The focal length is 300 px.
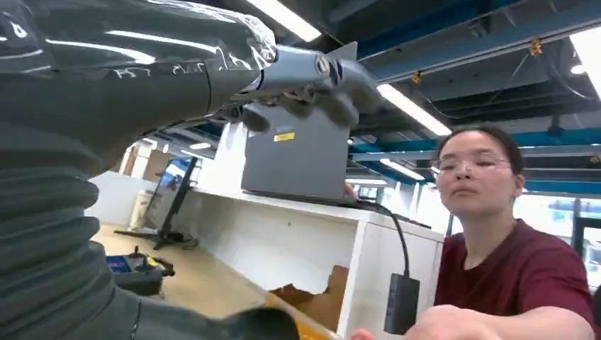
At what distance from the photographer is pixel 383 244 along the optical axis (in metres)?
0.435
